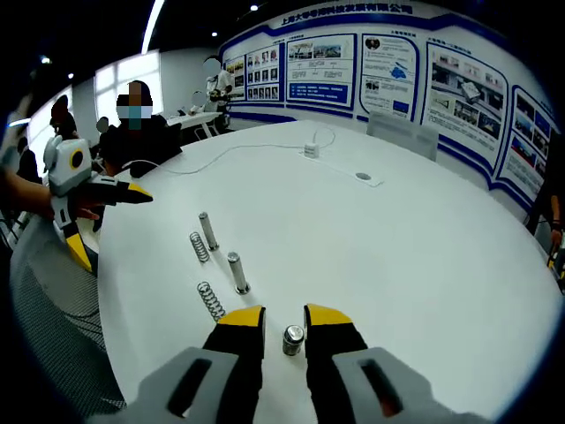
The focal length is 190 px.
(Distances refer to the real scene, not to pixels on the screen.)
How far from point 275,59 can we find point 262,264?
3.323 meters

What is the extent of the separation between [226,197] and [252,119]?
12.183ft

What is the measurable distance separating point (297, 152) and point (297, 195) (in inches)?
10.46

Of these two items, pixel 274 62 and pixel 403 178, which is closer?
pixel 403 178

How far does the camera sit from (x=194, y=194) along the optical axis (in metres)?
0.363

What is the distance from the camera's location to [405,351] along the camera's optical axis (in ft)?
0.420

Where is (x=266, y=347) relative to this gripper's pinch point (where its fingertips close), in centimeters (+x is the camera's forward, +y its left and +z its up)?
(2.1, 2.3, -6.1)

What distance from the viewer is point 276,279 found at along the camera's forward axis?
0.212m

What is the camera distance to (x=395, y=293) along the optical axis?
0.618ft

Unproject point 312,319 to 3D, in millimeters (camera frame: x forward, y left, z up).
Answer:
(87, -14, -53)

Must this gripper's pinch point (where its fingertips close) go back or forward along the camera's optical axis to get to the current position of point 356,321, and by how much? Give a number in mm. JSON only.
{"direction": "forward", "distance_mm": 41}

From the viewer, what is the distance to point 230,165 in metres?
0.483

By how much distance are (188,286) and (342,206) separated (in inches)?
11.19

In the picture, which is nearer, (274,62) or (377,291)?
(377,291)

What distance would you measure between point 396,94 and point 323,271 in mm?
2134

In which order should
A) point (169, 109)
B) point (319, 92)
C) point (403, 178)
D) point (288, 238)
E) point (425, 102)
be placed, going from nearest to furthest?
1. point (288, 238)
2. point (403, 178)
3. point (425, 102)
4. point (319, 92)
5. point (169, 109)

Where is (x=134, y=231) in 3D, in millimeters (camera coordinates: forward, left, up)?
(265, 284, -25)

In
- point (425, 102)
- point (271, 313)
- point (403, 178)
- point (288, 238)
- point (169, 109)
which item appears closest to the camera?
point (271, 313)

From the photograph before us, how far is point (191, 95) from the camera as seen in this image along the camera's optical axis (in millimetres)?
3289

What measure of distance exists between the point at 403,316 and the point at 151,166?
29.66 inches

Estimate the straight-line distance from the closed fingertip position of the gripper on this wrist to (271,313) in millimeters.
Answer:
66

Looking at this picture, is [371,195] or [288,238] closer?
[288,238]

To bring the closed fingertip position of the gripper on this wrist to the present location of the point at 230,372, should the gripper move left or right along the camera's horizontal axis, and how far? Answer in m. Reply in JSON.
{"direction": "left", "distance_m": 0.022}

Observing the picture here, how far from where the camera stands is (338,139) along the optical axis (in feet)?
2.451

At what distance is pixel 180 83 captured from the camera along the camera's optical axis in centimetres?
293.7

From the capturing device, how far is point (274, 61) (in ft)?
7.386

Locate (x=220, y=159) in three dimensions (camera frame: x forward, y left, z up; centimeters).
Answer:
(52.7, 20.1, 18.2)
